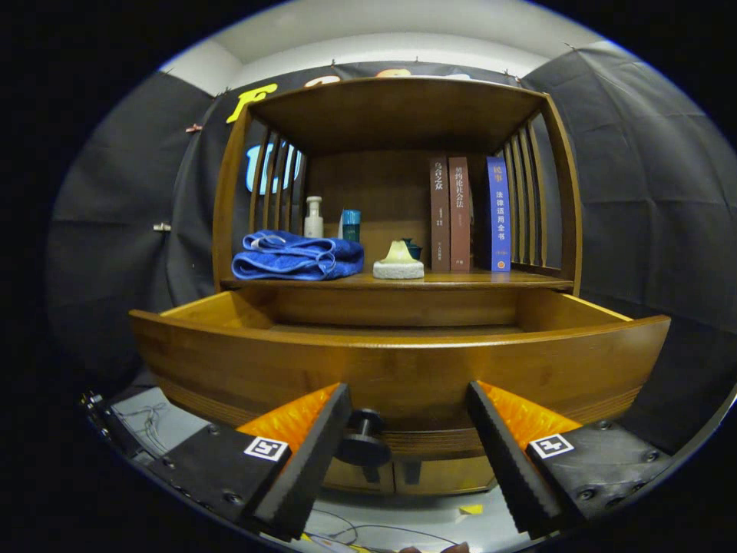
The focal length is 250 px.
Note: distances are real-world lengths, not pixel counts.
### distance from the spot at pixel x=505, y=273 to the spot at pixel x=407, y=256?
~19.1cm

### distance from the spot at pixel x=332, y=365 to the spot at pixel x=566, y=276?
~34.0cm

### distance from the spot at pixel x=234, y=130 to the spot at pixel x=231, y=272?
~29.2cm

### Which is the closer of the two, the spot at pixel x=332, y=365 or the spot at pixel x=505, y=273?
the spot at pixel x=332, y=365

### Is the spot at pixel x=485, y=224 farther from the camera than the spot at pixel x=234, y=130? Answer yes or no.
yes

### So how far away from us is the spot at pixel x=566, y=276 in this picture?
~27.9cm

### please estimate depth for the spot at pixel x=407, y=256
~35.5cm

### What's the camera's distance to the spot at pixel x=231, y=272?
~38.3cm

